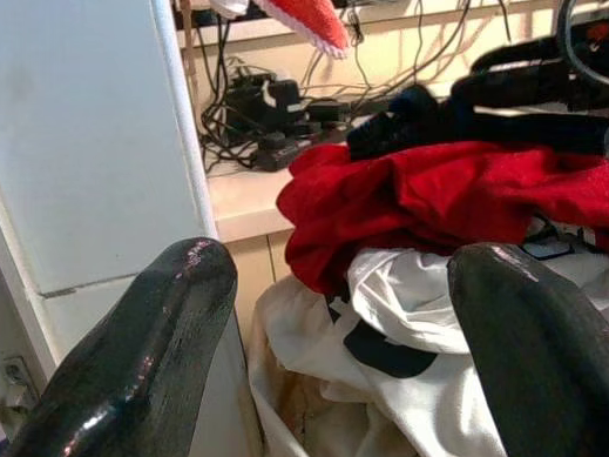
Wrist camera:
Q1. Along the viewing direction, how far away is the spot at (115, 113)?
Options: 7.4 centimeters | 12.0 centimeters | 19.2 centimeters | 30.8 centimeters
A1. 30.8 centimeters

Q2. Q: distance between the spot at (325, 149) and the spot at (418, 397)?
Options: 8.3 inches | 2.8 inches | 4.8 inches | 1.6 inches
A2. 8.3 inches

